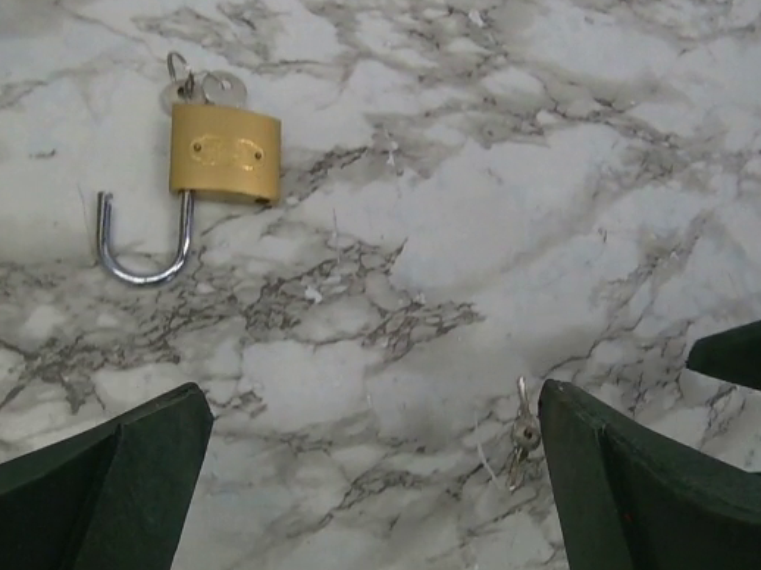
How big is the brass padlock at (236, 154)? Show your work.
Real span ≈ 4.6 cm
Endpoints: (171, 150), (279, 157)
Apparent span = √((279 − 171)² + (157 − 150)²) = 108 px
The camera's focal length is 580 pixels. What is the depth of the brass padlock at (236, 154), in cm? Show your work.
Distance = focal length × real span ÷ apparent span = 580 × 4.6 ÷ 108 = 24.7 cm
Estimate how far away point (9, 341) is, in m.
0.22
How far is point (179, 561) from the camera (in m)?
0.23
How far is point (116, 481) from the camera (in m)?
0.10
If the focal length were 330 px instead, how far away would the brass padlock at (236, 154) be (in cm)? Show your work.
Distance = focal length × real span ÷ apparent span = 330 × 4.6 ÷ 108 = 14.1 cm
